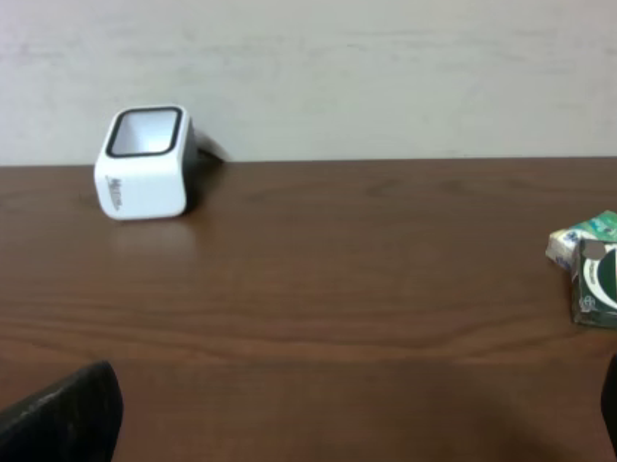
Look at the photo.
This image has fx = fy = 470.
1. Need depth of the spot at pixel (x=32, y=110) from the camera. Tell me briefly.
The z-distance from the camera to the spot at pixel (x=32, y=110) is 61.8 cm.
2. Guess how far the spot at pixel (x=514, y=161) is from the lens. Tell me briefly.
Relative to the camera, the spot at pixel (x=514, y=161) sits at a depth of 57.6 cm.
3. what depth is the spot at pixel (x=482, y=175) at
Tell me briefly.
The distance from the camera to the spot at pixel (x=482, y=175) is 54.7 cm.
